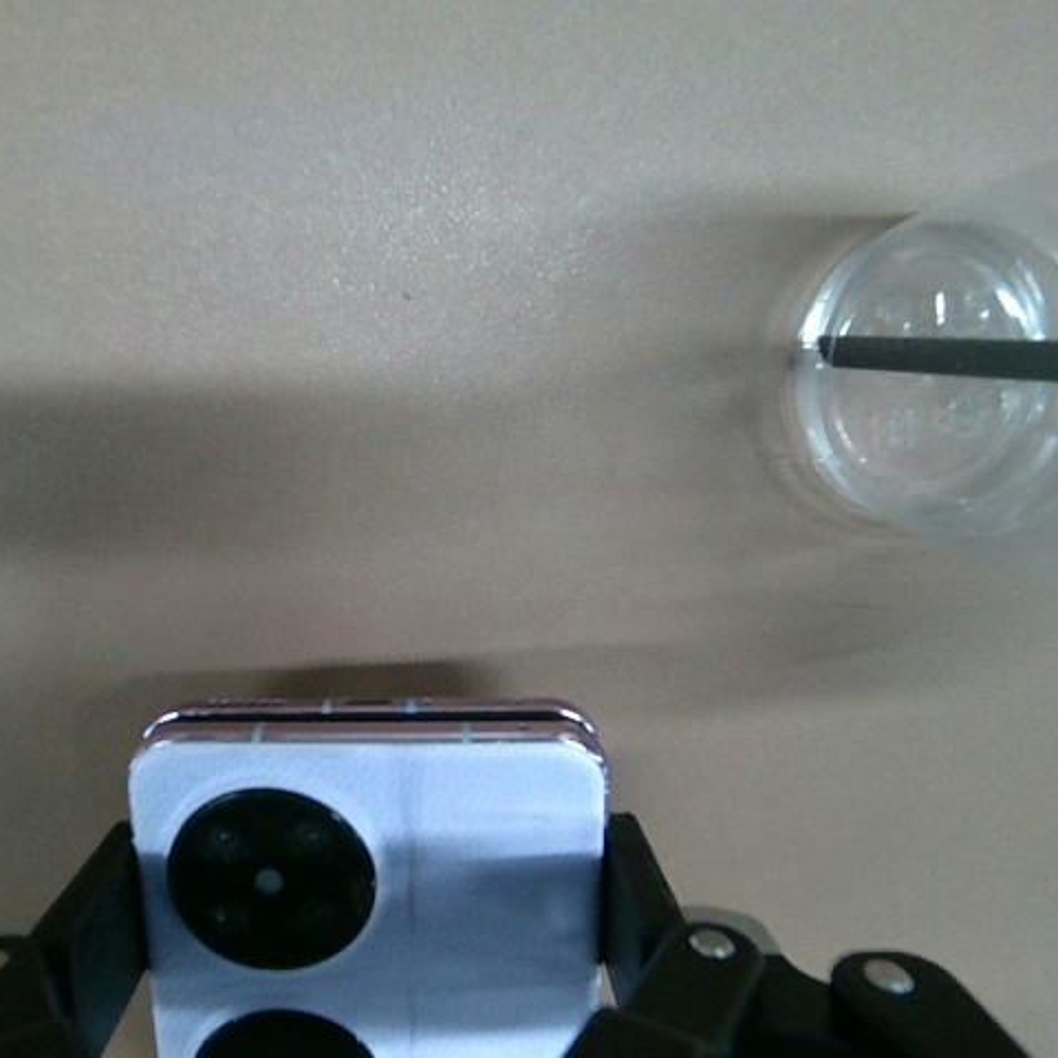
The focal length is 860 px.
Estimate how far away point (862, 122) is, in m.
0.16
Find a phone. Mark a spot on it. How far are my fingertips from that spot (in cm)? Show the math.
Where the fingertips would meet: at (376, 843), depth ≈ 16.4 cm
Phone: at (371, 871), depth ≈ 12.6 cm
Forward = object depth − fingertip depth = 12.6 − 16.4 = -3.8 cm
Right of the fingertips ≈ 0.2 cm
Down from the fingertips ≈ -1.0 cm
Straight-line distance = √(forward² + right² + down²) = √((-3.8)² + 0.2² + (-1.0)²) = 3.9 cm
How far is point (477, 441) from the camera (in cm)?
16.1
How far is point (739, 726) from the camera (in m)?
0.18
